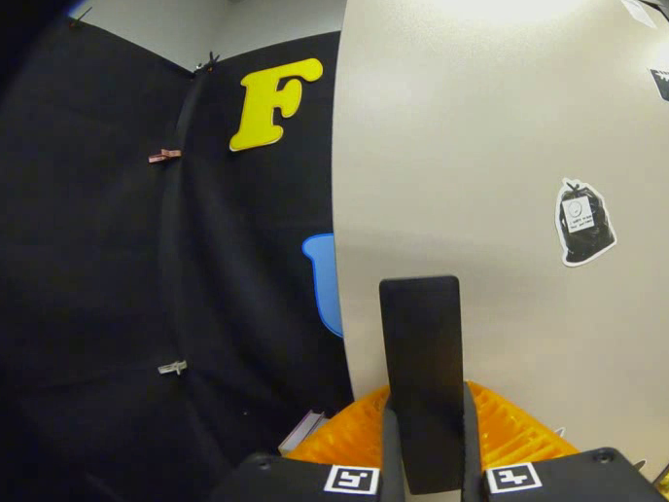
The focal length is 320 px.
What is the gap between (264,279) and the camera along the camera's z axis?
84.8 cm

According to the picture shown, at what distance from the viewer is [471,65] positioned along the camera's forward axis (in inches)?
5.23

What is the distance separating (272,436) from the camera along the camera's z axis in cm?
77.5

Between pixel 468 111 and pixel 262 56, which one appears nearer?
pixel 468 111

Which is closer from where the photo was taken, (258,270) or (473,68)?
(473,68)

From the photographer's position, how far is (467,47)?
0.13m

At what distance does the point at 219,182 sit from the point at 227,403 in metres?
0.74

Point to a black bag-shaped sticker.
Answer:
[583, 223]

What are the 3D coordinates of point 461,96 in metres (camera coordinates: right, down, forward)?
(0.059, -0.092, 0.136)

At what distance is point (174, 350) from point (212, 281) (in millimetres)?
320

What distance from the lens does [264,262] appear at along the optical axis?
859 mm

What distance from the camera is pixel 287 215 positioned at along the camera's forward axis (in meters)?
0.85

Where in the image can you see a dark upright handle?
(420, 374)

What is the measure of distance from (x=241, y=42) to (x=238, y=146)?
61.8 centimetres

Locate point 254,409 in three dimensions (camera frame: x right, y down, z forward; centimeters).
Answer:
(-26.7, 50.4, 79.9)

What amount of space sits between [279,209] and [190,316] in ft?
1.51

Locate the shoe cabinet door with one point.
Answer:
(505,179)

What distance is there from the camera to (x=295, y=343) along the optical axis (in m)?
0.80

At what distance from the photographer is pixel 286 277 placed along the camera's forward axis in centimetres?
83.8
